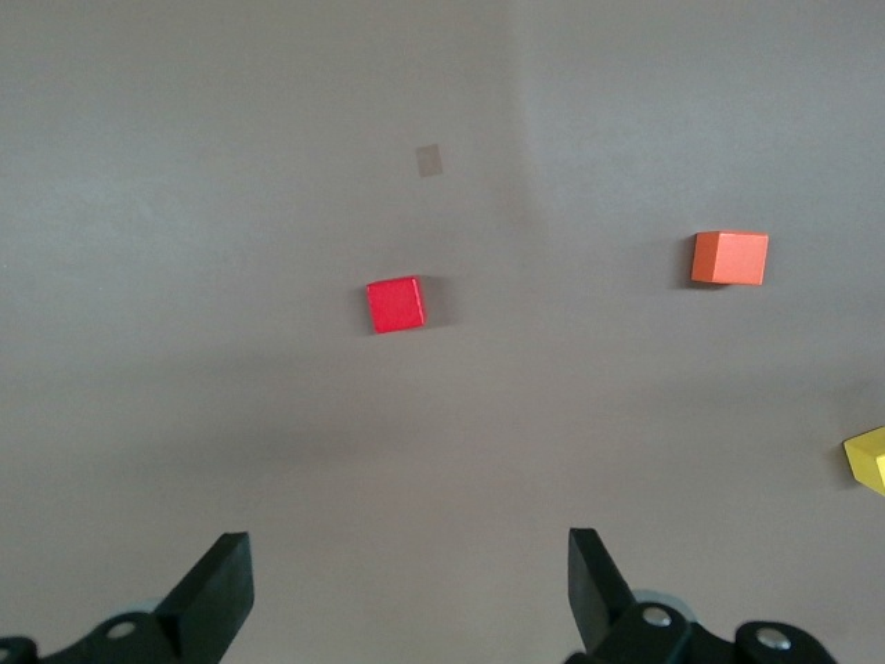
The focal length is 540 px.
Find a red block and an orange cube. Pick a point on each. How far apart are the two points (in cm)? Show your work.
Red block: at (394, 298), depth ≈ 52.3 cm
Orange cube: at (729, 256), depth ≈ 50.9 cm
Offset across the image ≈ 32.3 cm
Depth offset = 52.3 − 50.9 = 1.4 cm
Straight-line distance = √(offset across the image² + depth offset²) = √(32.3² + 1.4²) = 32.3 cm
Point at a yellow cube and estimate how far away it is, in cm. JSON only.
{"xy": [864, 450], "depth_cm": 55.9}
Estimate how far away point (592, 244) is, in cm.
55.5
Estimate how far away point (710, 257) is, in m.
0.523
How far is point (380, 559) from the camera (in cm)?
61.4
